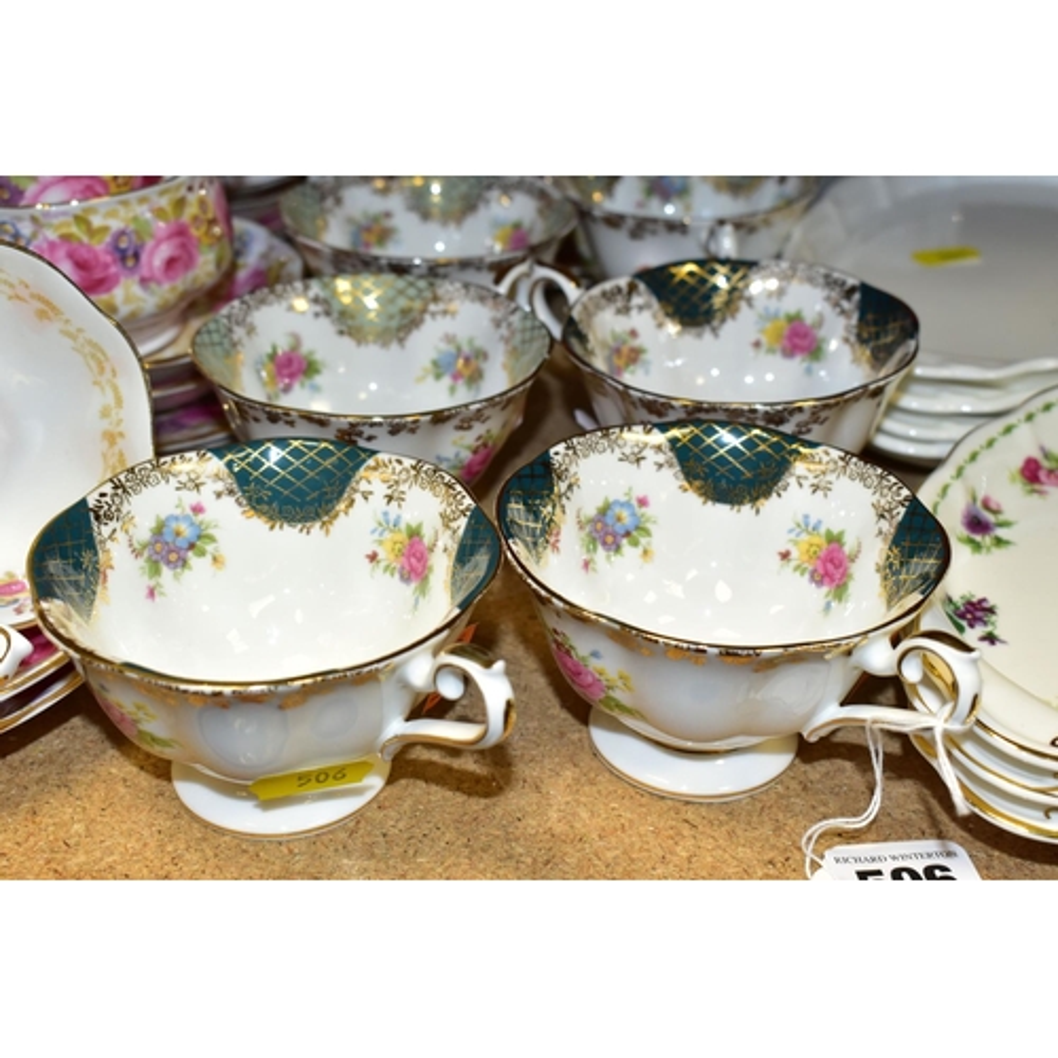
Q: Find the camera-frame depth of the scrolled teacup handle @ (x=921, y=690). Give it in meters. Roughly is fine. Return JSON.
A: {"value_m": 0.39}
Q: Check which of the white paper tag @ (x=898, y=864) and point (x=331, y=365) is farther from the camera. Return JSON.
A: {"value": "point (x=331, y=365)"}
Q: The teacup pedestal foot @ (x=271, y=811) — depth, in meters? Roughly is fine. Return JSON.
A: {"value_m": 0.40}
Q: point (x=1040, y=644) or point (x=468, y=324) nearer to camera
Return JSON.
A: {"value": "point (x=1040, y=644)"}
